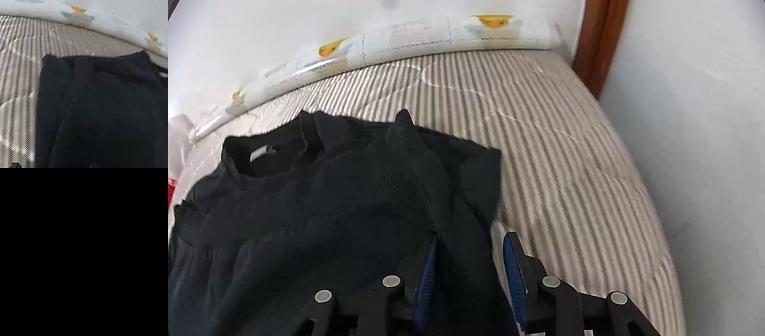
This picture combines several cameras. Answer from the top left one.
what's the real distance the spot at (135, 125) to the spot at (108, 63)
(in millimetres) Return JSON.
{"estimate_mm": 101}

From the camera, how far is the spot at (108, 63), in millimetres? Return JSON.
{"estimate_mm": 242}

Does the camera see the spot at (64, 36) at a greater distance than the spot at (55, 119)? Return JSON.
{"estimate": true}

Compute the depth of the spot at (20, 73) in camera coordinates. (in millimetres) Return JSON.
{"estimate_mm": 204}

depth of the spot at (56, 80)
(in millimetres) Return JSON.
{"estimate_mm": 187}

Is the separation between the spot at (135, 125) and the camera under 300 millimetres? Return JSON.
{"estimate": true}

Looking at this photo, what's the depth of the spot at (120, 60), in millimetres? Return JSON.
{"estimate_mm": 259}

